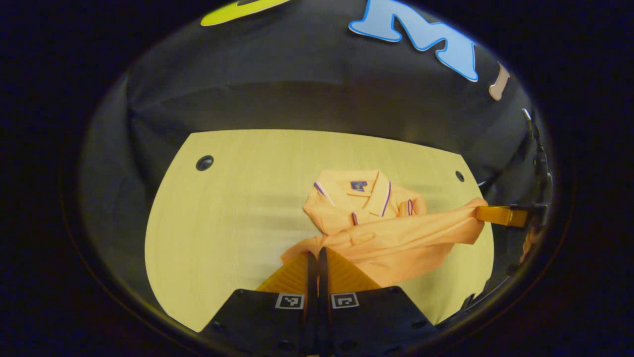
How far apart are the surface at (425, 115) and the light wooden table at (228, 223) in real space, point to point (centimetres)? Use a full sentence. A straight line from the surface at (425, 115) to the light wooden table at (228, 223) would be 65.0 centimetres long.
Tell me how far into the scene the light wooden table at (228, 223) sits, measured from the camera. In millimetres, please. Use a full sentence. The range from the camera to the light wooden table at (228, 223) is 306 millimetres.
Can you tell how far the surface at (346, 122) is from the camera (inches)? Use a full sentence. Measured from the camera, the surface at (346, 122) is 17.8 inches away.
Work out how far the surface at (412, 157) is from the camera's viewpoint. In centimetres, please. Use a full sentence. The surface at (412, 157) is at a depth of 47.5 centimetres.
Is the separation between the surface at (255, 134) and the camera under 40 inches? yes
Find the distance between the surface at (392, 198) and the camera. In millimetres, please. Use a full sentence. The range from the camera to the surface at (392, 198) is 360 millimetres.
